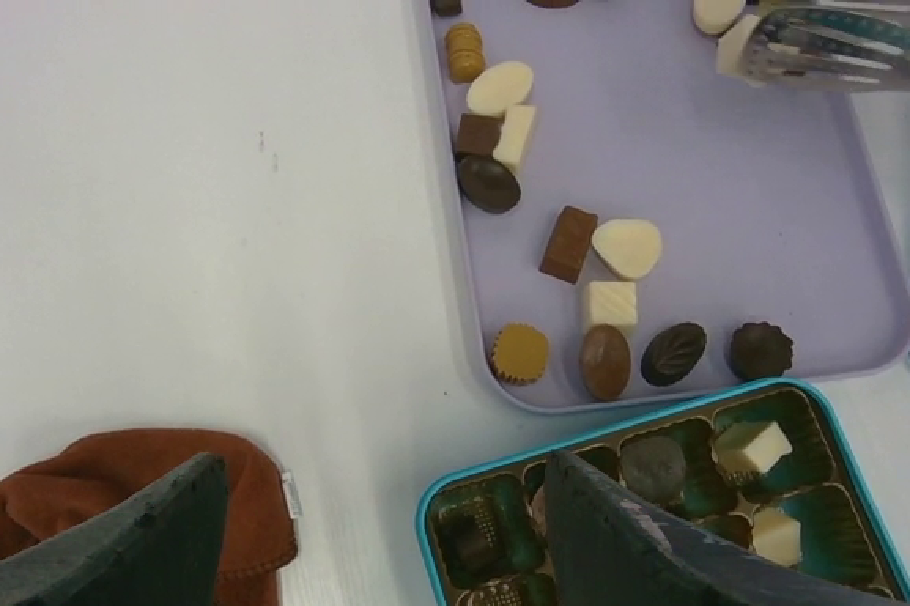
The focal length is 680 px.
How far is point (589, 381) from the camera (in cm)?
33.1
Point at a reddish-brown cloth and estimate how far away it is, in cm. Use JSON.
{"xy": [73, 487], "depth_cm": 31.9}
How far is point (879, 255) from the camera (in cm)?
35.2
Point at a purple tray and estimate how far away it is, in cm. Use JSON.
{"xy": [679, 148], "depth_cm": 37.2}
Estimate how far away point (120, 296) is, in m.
0.370
